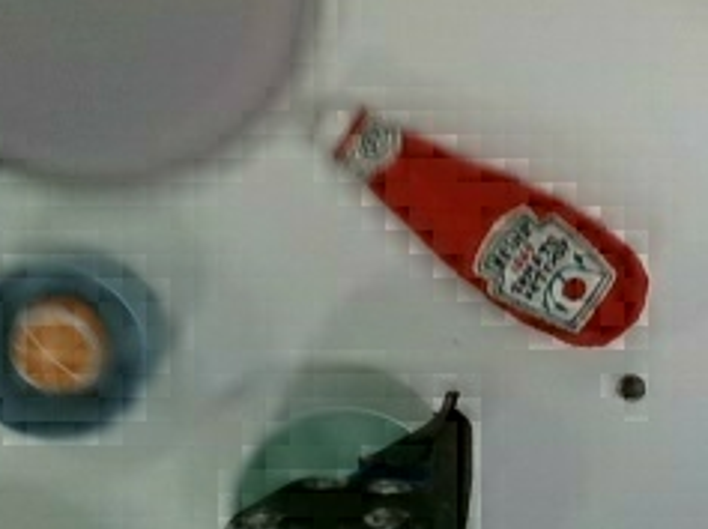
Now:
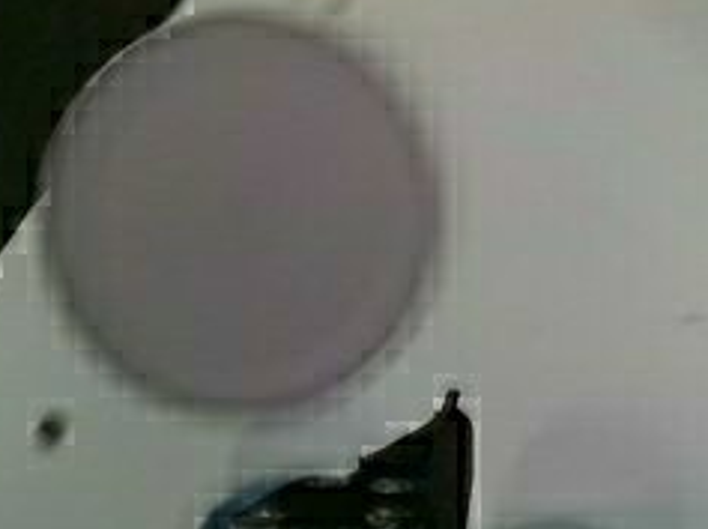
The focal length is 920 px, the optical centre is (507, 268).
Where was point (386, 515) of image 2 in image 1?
on the gripper
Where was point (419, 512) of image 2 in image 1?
on the gripper
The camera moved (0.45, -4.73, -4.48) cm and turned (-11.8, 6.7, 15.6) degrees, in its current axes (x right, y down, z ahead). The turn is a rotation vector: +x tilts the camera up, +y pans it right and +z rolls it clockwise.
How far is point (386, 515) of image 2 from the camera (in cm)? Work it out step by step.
In image 1: it moves with the camera, so can't triangulate
Depth: about 11.5 cm
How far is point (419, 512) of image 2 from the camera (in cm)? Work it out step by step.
In image 1: it moves with the camera, so can't triangulate
Depth: about 11.5 cm
